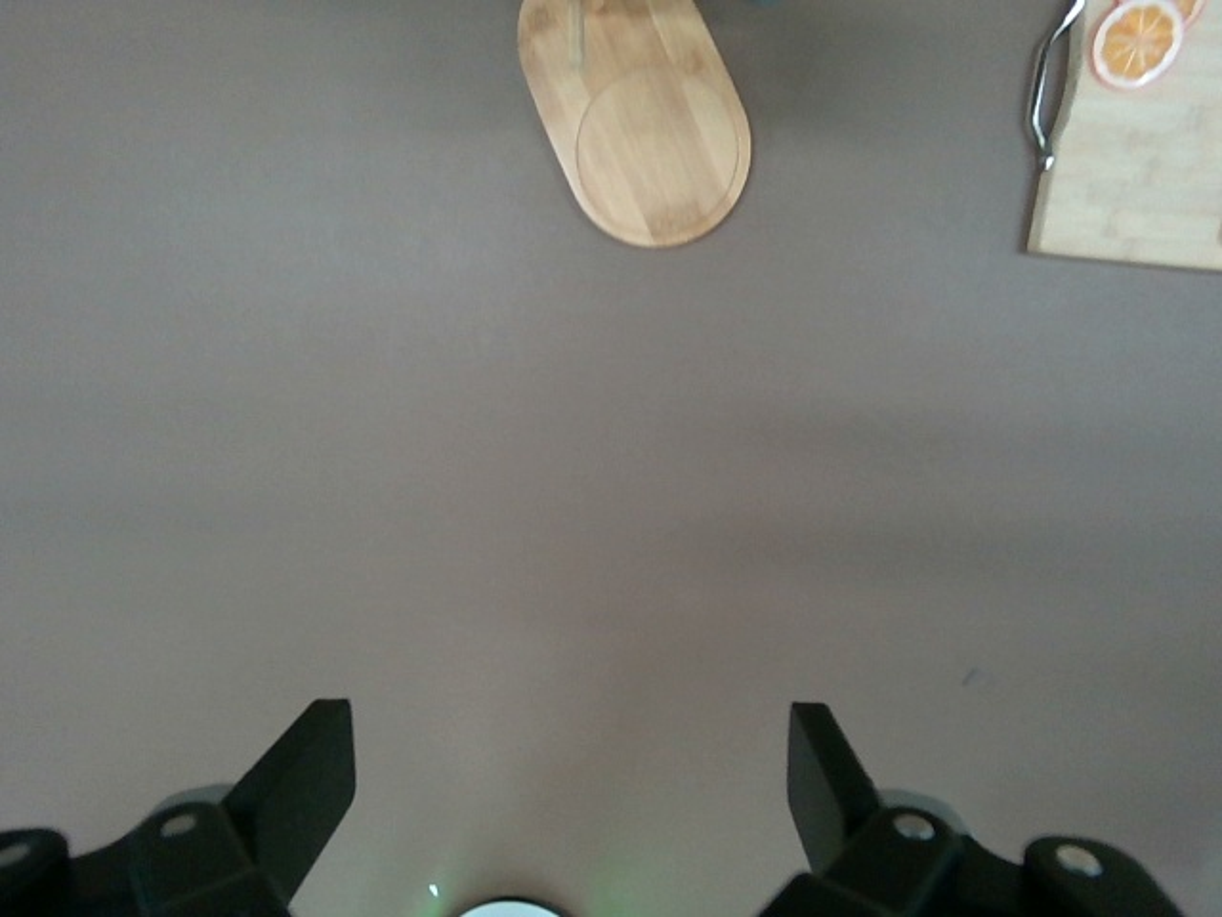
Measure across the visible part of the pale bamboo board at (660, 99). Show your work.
True size ≈ 13.7 cm
Edges: (552, 143), (728, 72)
Size in pixels = sqrt((728 - 552)^2 + (143 - 72)^2) = 190 px
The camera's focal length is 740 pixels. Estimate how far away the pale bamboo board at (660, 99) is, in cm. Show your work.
Distance from the camera = focal length * true size / size in pixels = 740 * 13.7 / 190 = 53.4 cm
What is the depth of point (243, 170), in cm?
56.1
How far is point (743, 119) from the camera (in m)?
0.540
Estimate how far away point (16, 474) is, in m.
0.612
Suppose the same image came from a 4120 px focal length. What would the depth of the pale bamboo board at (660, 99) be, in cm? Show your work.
Distance from the camera = focal length * true size / size in pixels = 4120 * 13.7 / 190 = 297.1 cm
